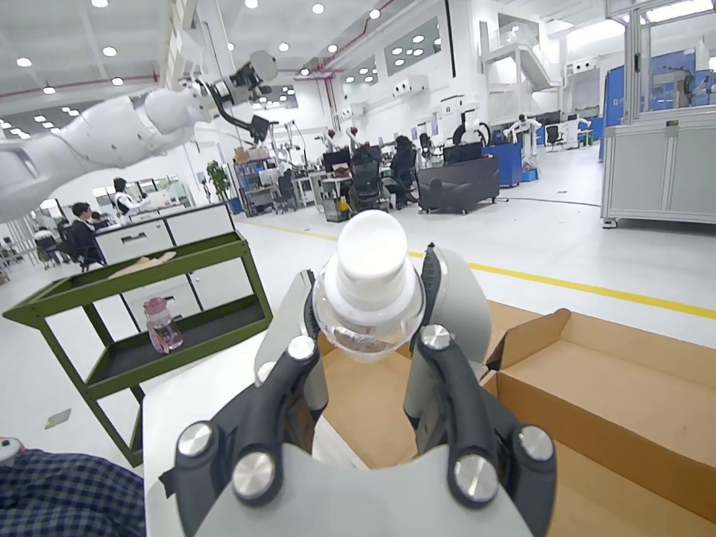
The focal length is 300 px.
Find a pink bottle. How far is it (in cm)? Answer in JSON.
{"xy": [163, 333], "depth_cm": 113.3}
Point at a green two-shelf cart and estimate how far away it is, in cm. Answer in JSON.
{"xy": [128, 362], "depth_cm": 106.7}
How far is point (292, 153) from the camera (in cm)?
607.4
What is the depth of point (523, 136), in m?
4.66
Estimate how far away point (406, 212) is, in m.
4.36
